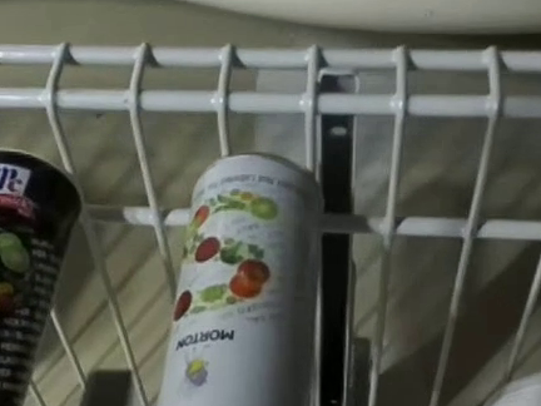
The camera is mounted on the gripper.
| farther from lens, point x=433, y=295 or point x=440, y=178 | point x=433, y=295 |
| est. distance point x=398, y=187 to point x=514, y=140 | 3.6cm |
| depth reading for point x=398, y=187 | 28.5cm |
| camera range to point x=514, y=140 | 27.1cm |
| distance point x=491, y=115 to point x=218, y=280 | 8.8cm |
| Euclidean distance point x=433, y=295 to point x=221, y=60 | 12.7cm |
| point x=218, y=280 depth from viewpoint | 24.3cm |
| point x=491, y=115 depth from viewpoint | 26.0cm |
